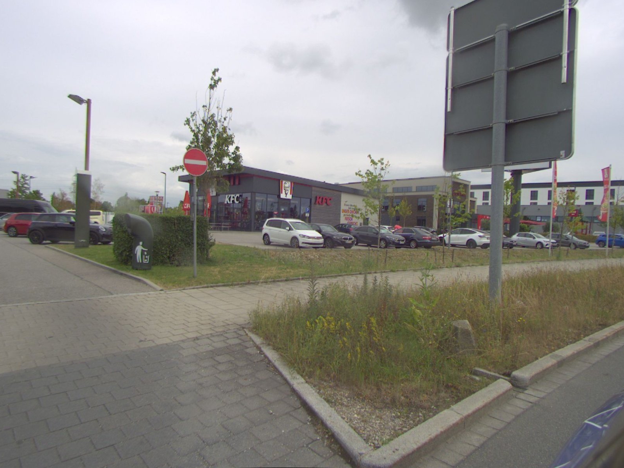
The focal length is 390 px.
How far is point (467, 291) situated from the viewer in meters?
8.44

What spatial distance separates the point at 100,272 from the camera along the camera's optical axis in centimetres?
904

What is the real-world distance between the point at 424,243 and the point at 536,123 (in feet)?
66.4

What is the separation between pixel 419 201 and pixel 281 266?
56.6 meters

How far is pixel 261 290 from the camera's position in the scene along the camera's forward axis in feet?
25.4

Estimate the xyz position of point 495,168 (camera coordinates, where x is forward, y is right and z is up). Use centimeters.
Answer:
(781, 356, 124)

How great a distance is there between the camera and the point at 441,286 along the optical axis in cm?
800

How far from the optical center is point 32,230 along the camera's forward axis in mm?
17098

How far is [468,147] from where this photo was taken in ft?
28.4

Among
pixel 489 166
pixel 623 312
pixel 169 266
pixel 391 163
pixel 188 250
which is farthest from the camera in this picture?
pixel 391 163

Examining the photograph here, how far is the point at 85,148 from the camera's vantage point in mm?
15628

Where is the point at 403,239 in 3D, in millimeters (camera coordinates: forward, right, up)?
(26528, 6122, -337)

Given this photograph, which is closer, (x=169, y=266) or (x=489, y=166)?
(x=489, y=166)

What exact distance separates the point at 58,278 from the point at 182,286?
2.85 m

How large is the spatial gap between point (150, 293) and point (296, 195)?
38.5 metres

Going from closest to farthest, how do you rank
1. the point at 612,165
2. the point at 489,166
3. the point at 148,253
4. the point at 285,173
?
the point at 489,166 → the point at 148,253 → the point at 612,165 → the point at 285,173

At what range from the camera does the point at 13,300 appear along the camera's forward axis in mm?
5785

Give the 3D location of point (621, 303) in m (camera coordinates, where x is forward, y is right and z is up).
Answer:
(7.69, 5.79, -1.25)

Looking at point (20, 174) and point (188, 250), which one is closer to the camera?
point (188, 250)

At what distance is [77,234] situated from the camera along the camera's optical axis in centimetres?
1458

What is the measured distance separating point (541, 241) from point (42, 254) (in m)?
39.2

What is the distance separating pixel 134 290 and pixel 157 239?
12.4 ft

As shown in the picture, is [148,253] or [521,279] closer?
[148,253]
